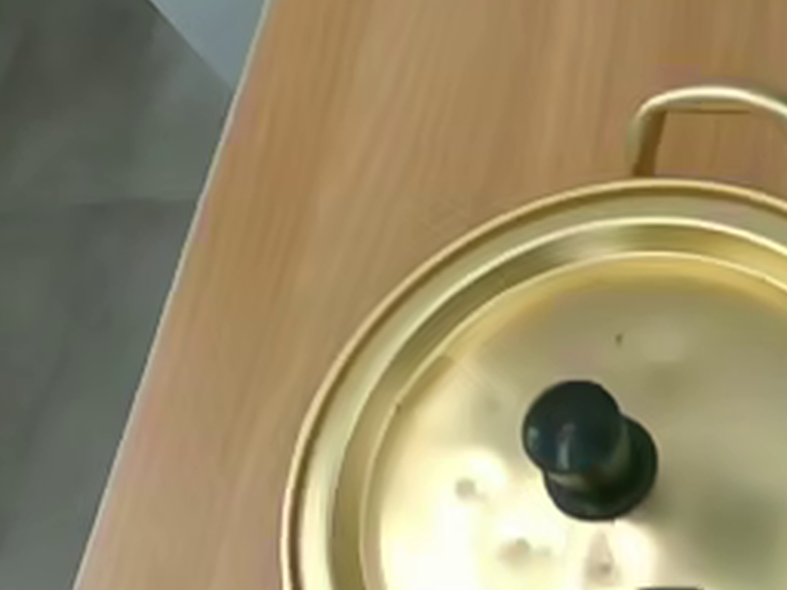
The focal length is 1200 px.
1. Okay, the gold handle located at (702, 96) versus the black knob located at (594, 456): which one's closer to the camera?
the black knob
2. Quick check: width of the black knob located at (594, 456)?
0.023 meters
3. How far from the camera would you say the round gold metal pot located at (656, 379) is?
0.288 meters
